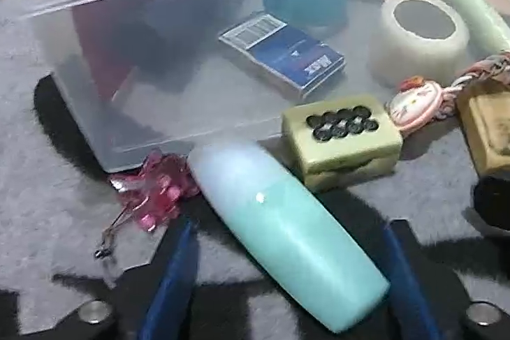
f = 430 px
Q1. Would the pale teal bottle make it through a 5.6 centimetres-wide passage?
A1. yep

Q2. At what distance from the camera does the pale green tube appear? Round it. Say it as you would aloud.
A2. fourteen centimetres

